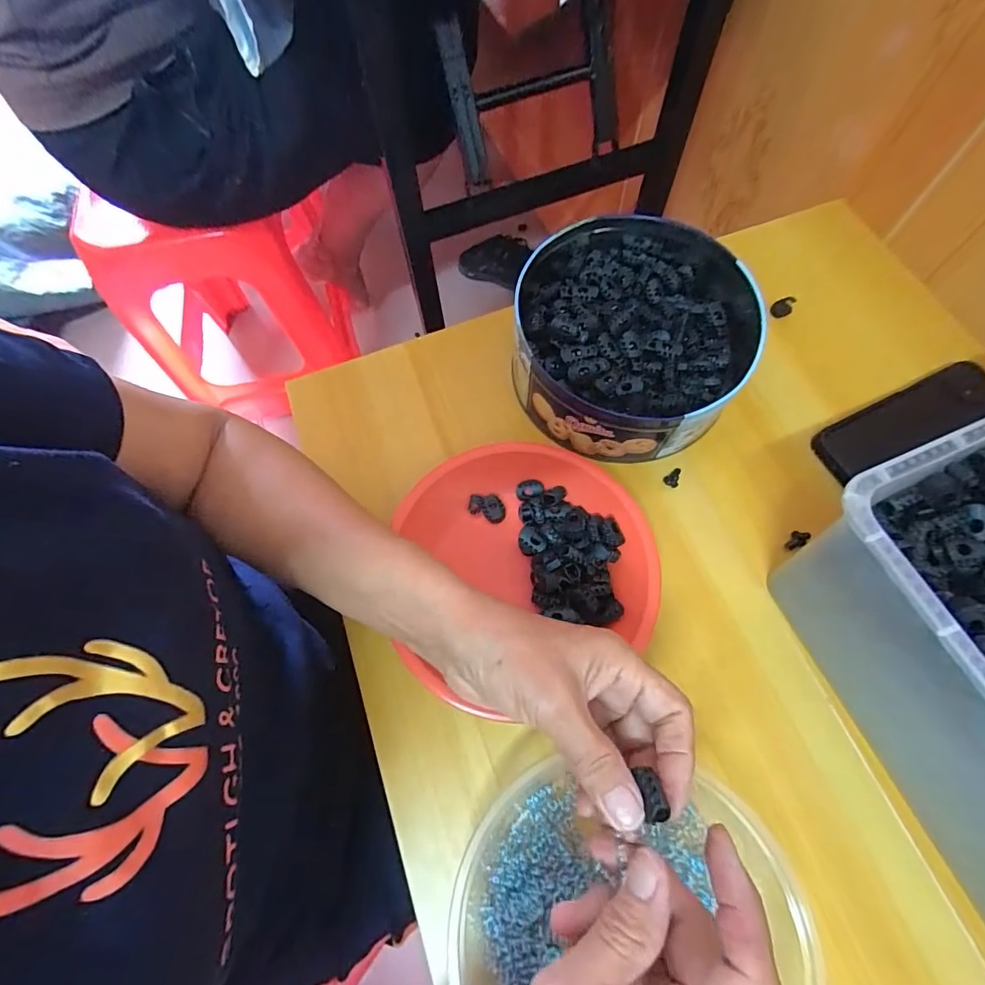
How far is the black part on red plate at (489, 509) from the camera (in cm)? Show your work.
Endpoints: (467, 509), (506, 509)
True size ≈ 3.1 cm
Size in pixels = 506 − 467 = 39 px
Focal length ≈ 470 px
Distance = focal length × true size / size in pixels = 470 × 3.1 / 39 = 37.4 cm
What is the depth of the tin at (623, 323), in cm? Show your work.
Endpoints: (513, 338), (766, 338)
True size ≈ 21.1 cm
Size in pixels = 766 − 513 = 253 px
Distance = focal length × true size / size in pixels = 470 × 21.1 / 253 = 39.2 cm
